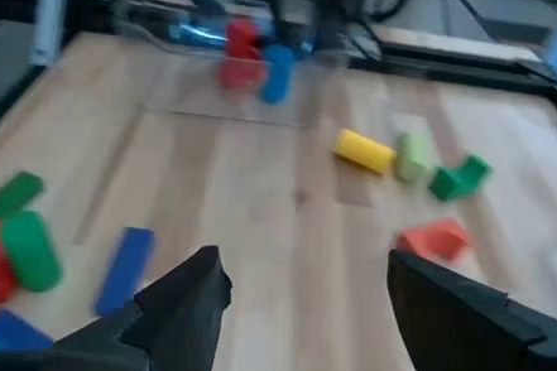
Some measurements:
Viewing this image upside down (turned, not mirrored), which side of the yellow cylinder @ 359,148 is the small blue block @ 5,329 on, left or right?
Right

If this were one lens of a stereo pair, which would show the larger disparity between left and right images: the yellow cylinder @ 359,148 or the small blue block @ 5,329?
The small blue block

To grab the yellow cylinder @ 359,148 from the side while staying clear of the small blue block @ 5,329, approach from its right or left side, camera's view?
Right

